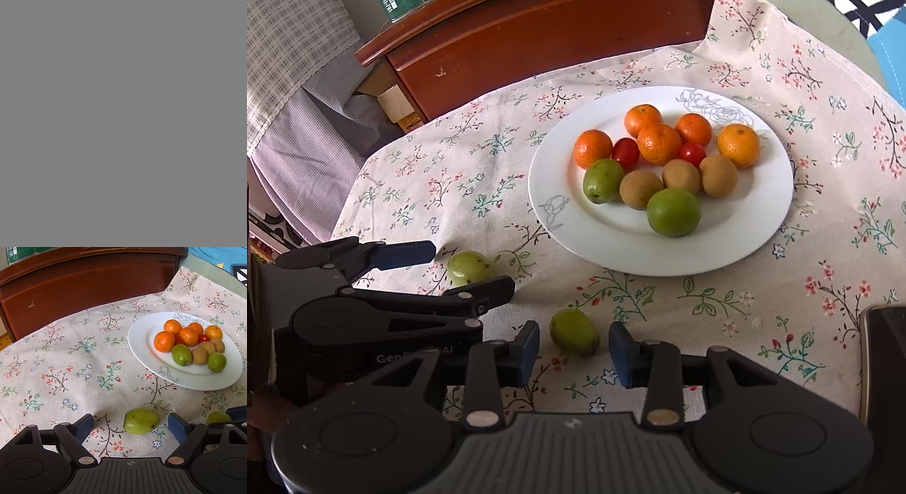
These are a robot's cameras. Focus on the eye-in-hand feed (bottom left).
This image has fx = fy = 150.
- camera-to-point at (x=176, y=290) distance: 0.357 m
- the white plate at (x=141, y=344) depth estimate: 0.234 m
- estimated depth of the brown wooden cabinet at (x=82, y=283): 0.275 m
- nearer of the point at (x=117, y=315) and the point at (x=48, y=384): The point at (x=48, y=384)
